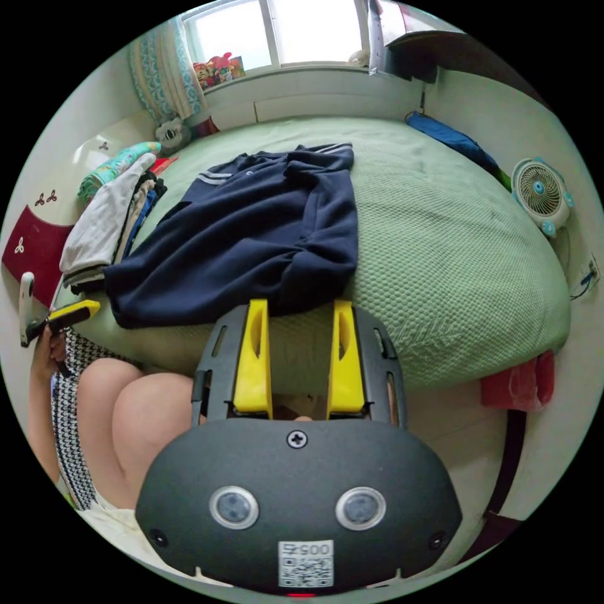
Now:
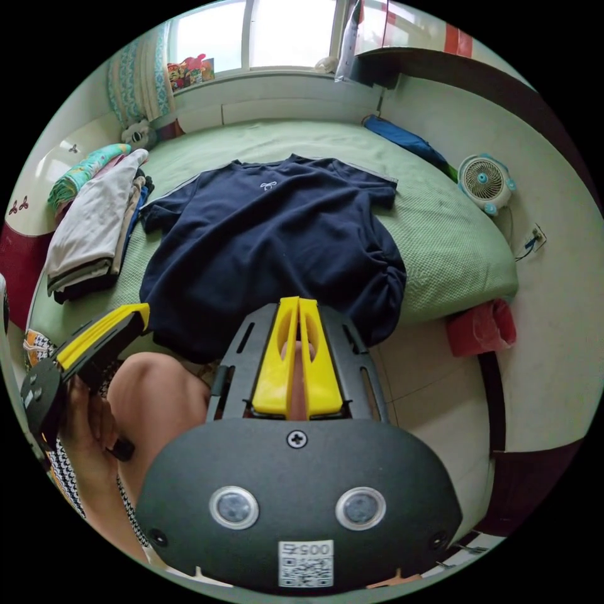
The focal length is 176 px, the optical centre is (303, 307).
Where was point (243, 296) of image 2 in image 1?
[189, 329]
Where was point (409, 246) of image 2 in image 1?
[441, 277]
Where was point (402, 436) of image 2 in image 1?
on the gripper
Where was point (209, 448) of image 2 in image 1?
on the gripper
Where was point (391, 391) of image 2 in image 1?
hidden
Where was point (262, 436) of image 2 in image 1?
on the gripper
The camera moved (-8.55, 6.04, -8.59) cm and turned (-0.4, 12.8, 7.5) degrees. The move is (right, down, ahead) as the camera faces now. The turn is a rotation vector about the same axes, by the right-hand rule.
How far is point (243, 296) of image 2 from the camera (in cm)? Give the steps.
Match in image 1: (189, 329)
Lens distortion: too large to triangulate
Depth by eye ≈ 23.7 cm
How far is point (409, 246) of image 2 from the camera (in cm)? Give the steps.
Match in image 1: (441, 277)
Lens distortion: too large to triangulate
Depth by eye ≈ 28.8 cm
